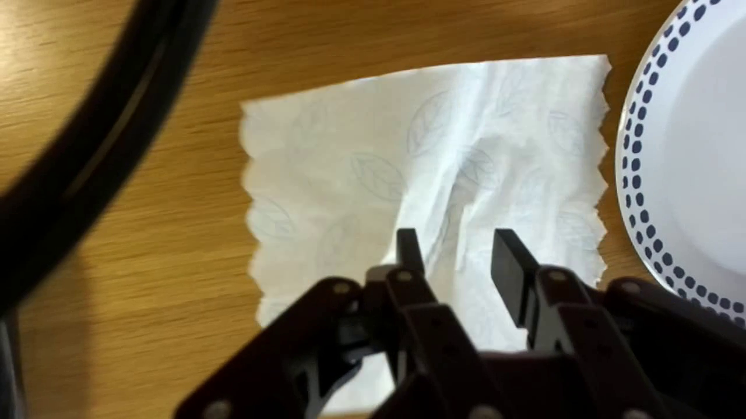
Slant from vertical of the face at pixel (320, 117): 90°
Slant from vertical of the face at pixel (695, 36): 70°
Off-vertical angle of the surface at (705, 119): 88°
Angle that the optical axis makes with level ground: 79°
